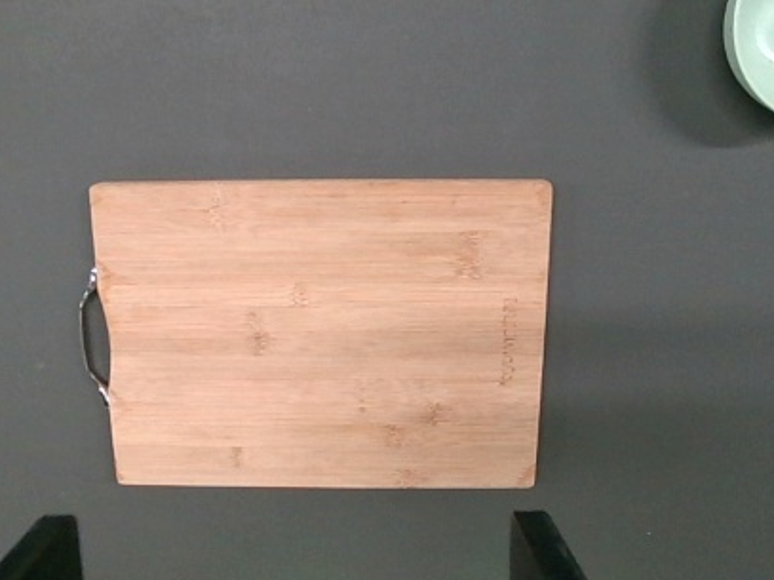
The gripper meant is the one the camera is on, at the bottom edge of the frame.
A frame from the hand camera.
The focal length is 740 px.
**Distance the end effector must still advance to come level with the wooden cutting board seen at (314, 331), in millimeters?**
388 mm

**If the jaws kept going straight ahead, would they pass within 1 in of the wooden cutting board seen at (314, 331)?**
yes

